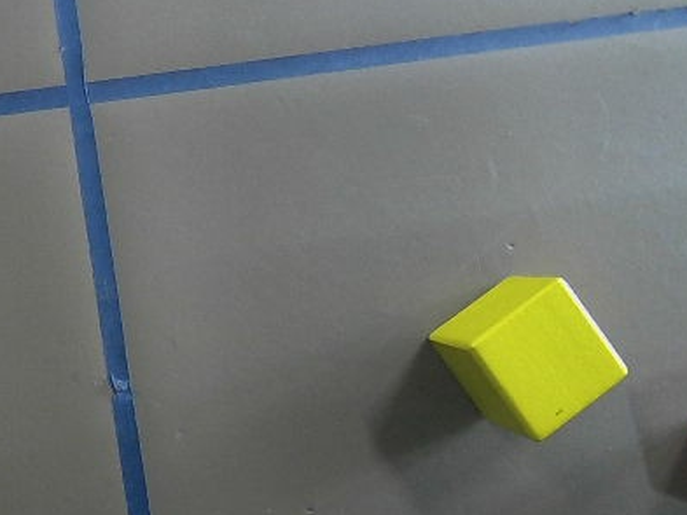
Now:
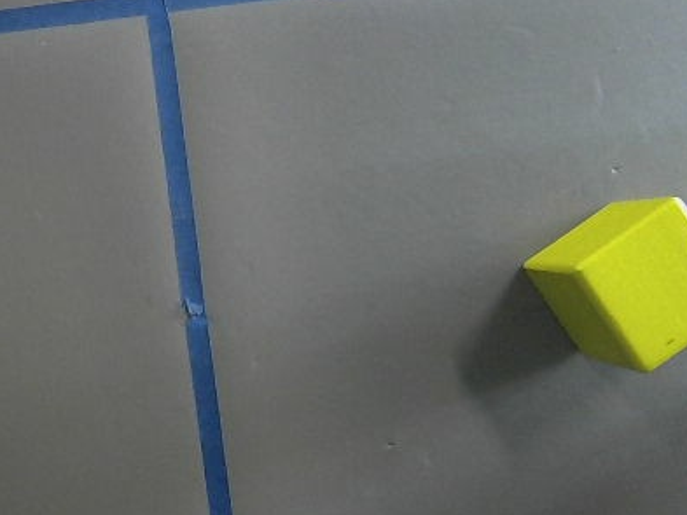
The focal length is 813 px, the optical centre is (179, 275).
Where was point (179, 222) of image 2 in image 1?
[103, 302]
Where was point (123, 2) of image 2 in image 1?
[47, 95]
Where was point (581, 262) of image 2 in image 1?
[475, 339]
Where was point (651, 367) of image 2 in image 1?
[542, 436]
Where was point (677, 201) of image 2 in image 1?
[561, 281]
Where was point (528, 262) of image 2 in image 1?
[433, 335]
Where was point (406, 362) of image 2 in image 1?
[322, 431]
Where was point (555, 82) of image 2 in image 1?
[453, 166]
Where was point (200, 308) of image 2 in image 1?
[125, 383]
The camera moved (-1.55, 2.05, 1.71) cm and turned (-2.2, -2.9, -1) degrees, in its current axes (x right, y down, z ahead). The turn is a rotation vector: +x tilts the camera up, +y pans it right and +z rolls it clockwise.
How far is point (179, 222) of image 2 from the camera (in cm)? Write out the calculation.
Match in image 1: (103, 302)
Lens distortion: small
Corrected for the turn = (103, 302) rotated by (2.2, 2.9, 1) degrees = (144, 270)
Parallax in y = 270 - 222 = 48 px
Pixels from centre = 270 - 275 = -5 px
Depth = (focal length * move down - pixels from centre * move ahead) / parallax = (813 * 2.05 - (-5) * 1.71) / 48 = (1666.65 - (-8.55)) / 48 = 1675.2 / 48 = 34.9 cm
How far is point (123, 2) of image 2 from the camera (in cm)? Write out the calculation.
Match in image 1: (47, 95)
Lens distortion: small
Corrected for the turn = (47, 95) rotated by (2.2, 2.9, 1) degrees = (91, 61)
Parallax in y = 61 - 2 = 59 px
Pixels from centre = 61 - 275 = -214 px
Depth = (focal length * move down - pixels from centre * move ahead) / parallax = (813 * 2.05 - (-214) * 1.71) / 59 = (1666.65 - (-365.94)) / 59 = 2032.59 / 59 = 34.5 cm
